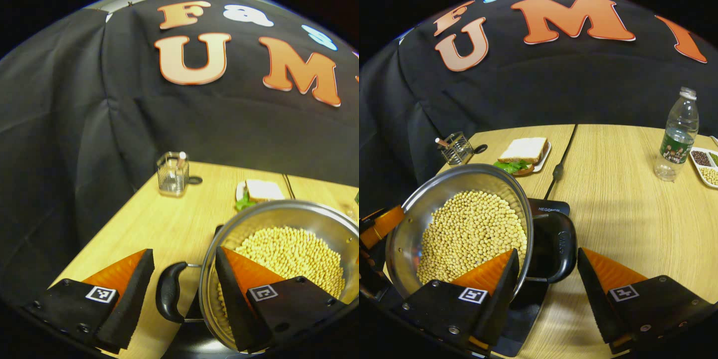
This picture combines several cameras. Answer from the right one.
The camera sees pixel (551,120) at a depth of 50.9 centimeters.
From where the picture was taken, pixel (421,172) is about 70.3 centimeters away.
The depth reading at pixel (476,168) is 23.7 centimeters.
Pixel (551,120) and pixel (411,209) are 49.3 centimeters apart.
